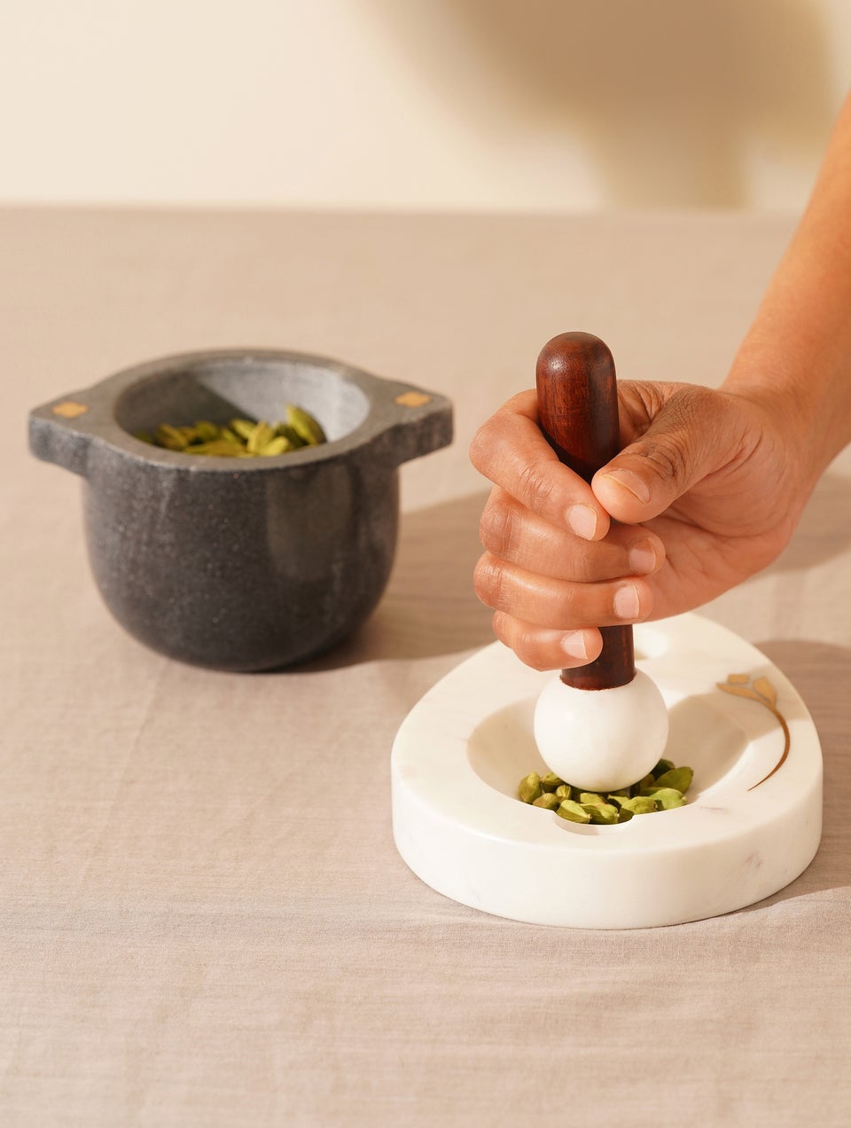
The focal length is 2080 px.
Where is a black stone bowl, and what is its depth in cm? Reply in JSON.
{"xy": [239, 513], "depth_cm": 66.6}
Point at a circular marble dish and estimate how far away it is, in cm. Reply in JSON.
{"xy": [642, 851], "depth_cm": 56.8}
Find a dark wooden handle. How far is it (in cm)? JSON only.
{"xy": [586, 451], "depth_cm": 57.3}
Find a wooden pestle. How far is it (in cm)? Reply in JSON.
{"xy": [610, 685], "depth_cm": 60.1}
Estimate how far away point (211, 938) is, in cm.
58.2
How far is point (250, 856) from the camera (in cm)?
61.5
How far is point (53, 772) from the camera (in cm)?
65.9
